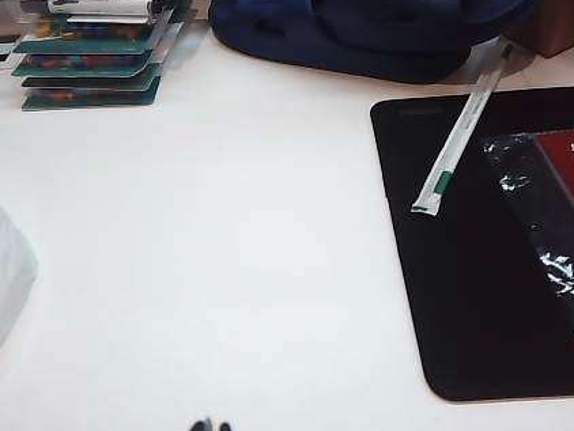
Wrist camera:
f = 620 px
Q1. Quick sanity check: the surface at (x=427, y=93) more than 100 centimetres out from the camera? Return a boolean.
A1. false

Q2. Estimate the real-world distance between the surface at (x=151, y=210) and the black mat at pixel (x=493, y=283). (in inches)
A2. It comes to 10.0 inches.

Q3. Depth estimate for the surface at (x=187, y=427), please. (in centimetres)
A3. The depth is 34.8 centimetres.

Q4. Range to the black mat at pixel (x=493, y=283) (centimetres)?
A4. 40.0 centimetres, roughly.

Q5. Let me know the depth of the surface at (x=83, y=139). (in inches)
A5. The depth is 21.7 inches.

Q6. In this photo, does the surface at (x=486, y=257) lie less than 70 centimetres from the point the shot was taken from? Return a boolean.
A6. true

